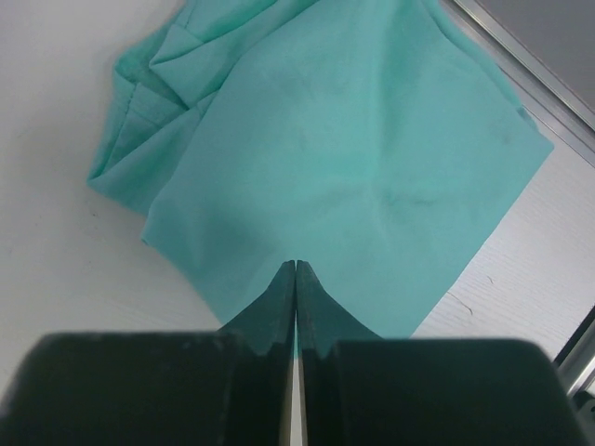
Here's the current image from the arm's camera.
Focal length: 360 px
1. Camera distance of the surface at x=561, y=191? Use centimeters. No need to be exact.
Depth: 26 cm.
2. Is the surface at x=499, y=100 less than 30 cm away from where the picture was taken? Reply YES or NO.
YES
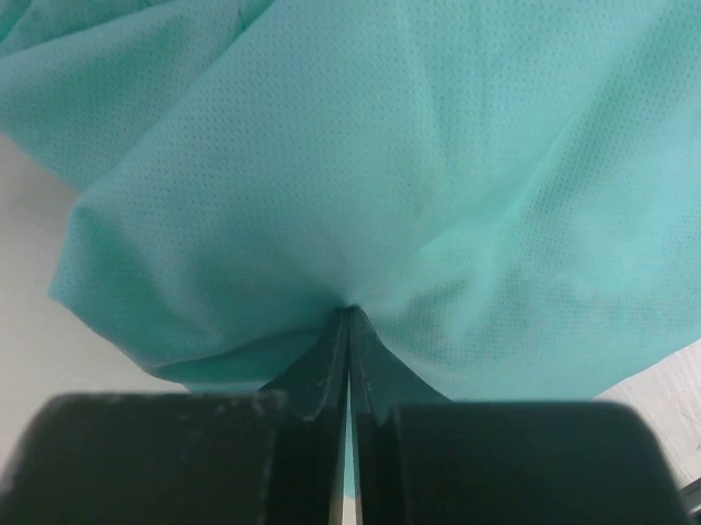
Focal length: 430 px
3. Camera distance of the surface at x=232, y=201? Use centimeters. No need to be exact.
Depth: 12 cm.
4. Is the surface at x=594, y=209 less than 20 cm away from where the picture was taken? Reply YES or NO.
YES
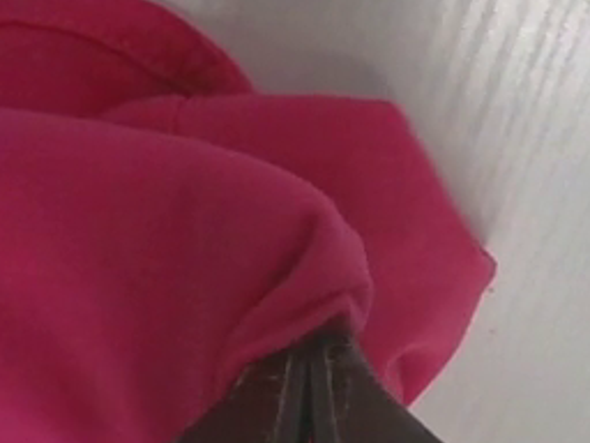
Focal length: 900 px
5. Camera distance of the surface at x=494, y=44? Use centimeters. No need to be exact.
Depth: 17 cm.
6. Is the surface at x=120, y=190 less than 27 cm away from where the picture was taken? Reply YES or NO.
YES
